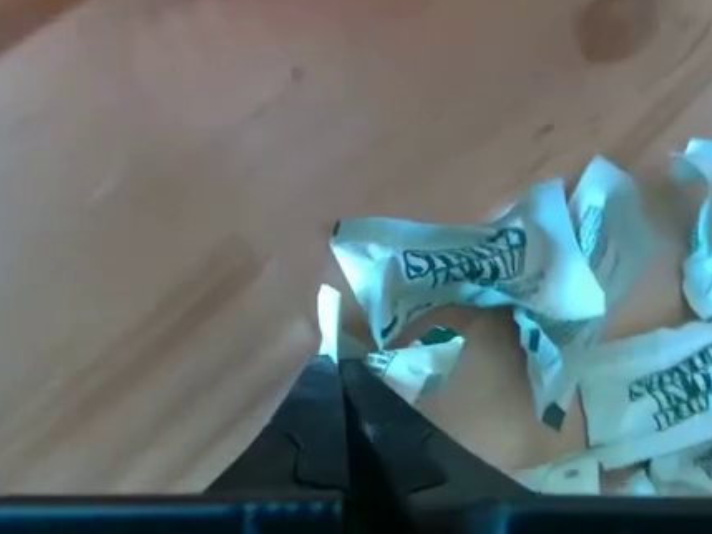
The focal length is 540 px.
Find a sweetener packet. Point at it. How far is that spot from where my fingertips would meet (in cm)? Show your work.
Where the fingertips would meet: at (342, 389), depth ≈ 11.0 cm
Sweetener packet: at (663, 375), depth ≈ 12.8 cm
Ahead = object depth - fingertip depth = 12.8 - 11.0 = 1.8 cm
Right of the fingertips ≈ 7.9 cm
Down from the fingertips ≈ 0.0 cm
Distance = √(ahead² + right² + down²) = √(1.8² + 7.9² + 0.0²) = 8.1 cm
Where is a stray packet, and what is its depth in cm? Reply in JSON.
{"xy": [419, 266], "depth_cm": 10.7}
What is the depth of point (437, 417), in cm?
12.2
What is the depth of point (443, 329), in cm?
11.7
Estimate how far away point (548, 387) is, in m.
0.119
